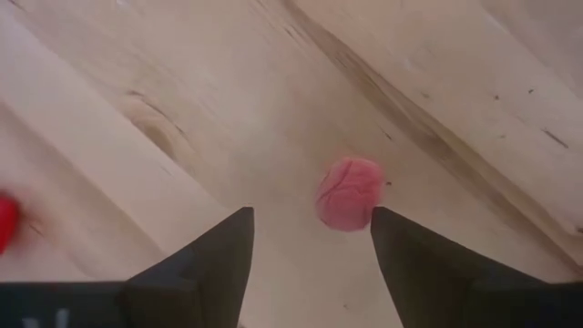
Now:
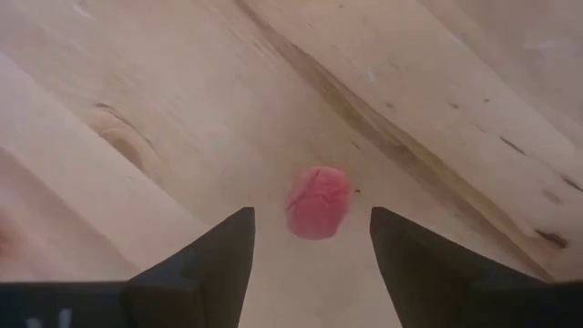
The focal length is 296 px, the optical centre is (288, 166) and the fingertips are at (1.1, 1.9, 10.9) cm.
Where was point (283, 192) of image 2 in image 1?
[314, 183]
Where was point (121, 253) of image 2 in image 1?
[151, 239]
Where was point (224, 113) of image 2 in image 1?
[256, 103]
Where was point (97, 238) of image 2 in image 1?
[127, 224]
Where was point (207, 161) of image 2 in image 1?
[238, 152]
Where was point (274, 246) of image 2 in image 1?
[302, 237]
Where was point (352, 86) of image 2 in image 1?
[386, 74]
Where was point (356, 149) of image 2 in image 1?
[389, 140]
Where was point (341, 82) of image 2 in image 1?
[375, 71]
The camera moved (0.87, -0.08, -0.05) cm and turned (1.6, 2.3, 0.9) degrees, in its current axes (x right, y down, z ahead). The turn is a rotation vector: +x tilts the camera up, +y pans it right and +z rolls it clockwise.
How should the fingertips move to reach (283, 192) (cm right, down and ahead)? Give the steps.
Match in image 1: (314, 183)
Lens distortion: small
With the camera's turn undone = (314, 183) rotated by (-1.6, -2.3, -0.9) degrees = (302, 191)
Shift in x = 302 - 283 = 19 px
Pixels from centre = 302 - 288 = 14 px
Depth = (focal length × move right - pixels from centre × move ahead) / shift = (296 × 0.87 - 14 × (-0.05)) / 19 = (257.52 - (-0.7)) / 19 = 258.22 / 19 = 13.6 cm
Right of the camera = (x - centre x) × depth / focal length = (283 - 288) × 13.6 / 296 = -0.2 cm
Down from the camera = (y - centre y) × depth / focal length = (192 - 166) × 13.6 / 296 = 1.2 cm
Offset = (right, down, depth) - fingertips = (-0.2, 1.2, 13.6) - (1.1, 1.9, 10.9) = (-1.3, -0.7, 2.7) cm
Between the fingers? no
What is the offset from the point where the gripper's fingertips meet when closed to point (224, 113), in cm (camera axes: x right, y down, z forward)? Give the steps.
Match in image 1: (256, 103)
Lens distortion: small
With the camera's turn undone = (256, 103) rotated by (-1.6, -2.3, -0.9) degrees = (243, 112)
Shift in x = 243 - 224 = 19 px
Pixels from centre = 243 - 288 = -45 px
Depth = (focal length × move right - pixels from centre × move ahead) / shift = (296 × 0.87 - (-45) × (-0.05)) / 19 = (257.52 - 2.25) / 19 = 255.27 / 19 = 13.4 cm
Right of the camera = (x - centre x) × depth / focal length = (224 - 288) × 13.4 / 296 = -2.9 cm
Down from the camera = (y - centre y) × depth / focal length = (113 - 166) × 13.4 / 296 = -2.4 cm
Offset = (right, down, depth) - fingertips = (-2.9, -2.4, 13.4) - (1.1, 1.9, 10.9) = (-4.0, -4.3, 2.5) cm
Between the fingers? no
